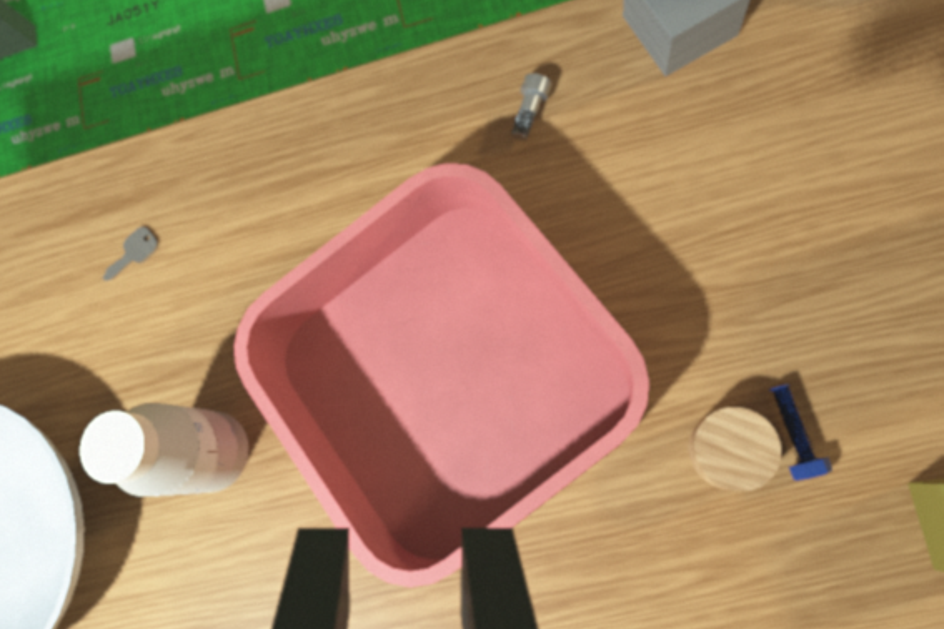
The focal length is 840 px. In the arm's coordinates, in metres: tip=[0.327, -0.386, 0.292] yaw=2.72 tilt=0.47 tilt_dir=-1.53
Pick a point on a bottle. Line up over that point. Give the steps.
Bottle: pixel (165, 450)
Going straight down, the gripper lands at: (510, 515)
Gap right in the image ≈ -0.151 m
Gap up in the image ≈ 0.028 m
Image right, in the arm's axes = (cos(yaw), sin(yaw)) = (cos(2.72), sin(2.72)) = (-0.912, 0.409)
Image up, in the arm's axes = (-sin(yaw), cos(yaw)) = (-0.409, -0.912)
Move = gap right × image right + gap up × image up = -0.151 × (-0.912, 0.409) + 0.028 × (-0.409, -0.912) = (0.126, -0.087) m
Target = tip + move = (0.327, -0.386) + (0.126, -0.087) = (0.453, -0.473) m
Length of the move = √(0.126² + (-0.087)²) = 0.153 m
Already lined up (within 0.02 m)? 0.153 ≥ 0.02, so no
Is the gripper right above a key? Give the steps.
Key: pixel (134, 252)
Going straight down, the gripper lands at: (510, 515)
Gap right in the image ≈ -0.222 m
Gap up in the image ≈ 0.144 m
Image right, in the arm's axes = (cos(yaw), sin(yaw)) = (cos(2.72), sin(2.72)) = (-0.912, 0.409)
Image up, in the arm's axes = (-sin(yaw), cos(yaw)) = (-0.409, -0.912)
Move = gap right × image right + gap up × image up = -0.222 × (-0.912, 0.409) + 0.144 × (-0.409, -0.912) = (0.144, -0.222) m
Target = tip + move = (0.327, -0.386) + (0.144, -0.222) = (0.471, -0.608) m
Length of the move = √(0.144² + (-0.222)²) = 0.265 m
Lined up (within 0.02 m)? 0.265 ≥ 0.02, so no
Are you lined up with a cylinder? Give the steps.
Cylinder: pixel (735, 450)
Going straight down, the gripper lands at: (510, 515)
Gap right in the image ≈ 0.098 m
Gap up in the image ≈ 0.028 m
Image right, in the arm's axes = (cos(yaw), sin(yaw)) = (cos(2.72), sin(2.72)) = (-0.912, 0.409)
Image up, in the arm's axes = (-sin(yaw), cos(yaw)) = (-0.409, -0.912)
Move = gap right × image right + gap up × image up = 0.098 × (-0.912, 0.409) + 0.028 × (-0.409, -0.912) = (-0.101, 0.015) m
Target = tip + move = (0.327, -0.386) + (-0.101, 0.015) = (0.226, -0.371) m
Length of the move = √((-0.101)² + 0.015²) = 0.102 m
Lined up (within 0.02 m)? 0.102 ≥ 0.02, so no
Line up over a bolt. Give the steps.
Bolt: pixel (799, 438)
Going straight down, the gripper lands at: (510, 515)
Gap right in the image ≈ 0.130 m
Gap up in the image ≈ 0.033 m
Image right, in the arm's axes = (cos(yaw), sin(yaw)) = (cos(2.72), sin(2.72)) = (-0.912, 0.409)
Image up, in the arm's axes = (-sin(yaw), cos(yaw)) = (-0.409, -0.912)
Move = gap right × image right + gap up × image up = 0.130 × (-0.912, 0.409) + 0.033 × (-0.409, -0.912) = (-0.132, 0.023) m
Target = tip + move = (0.327, -0.386) + (-0.132, 0.023) = (0.195, -0.363) m
Length of the move = √((-0.132)² + 0.023²) = 0.134 m
Already lined up (within 0.02 m)? 0.134 ≥ 0.02, so no
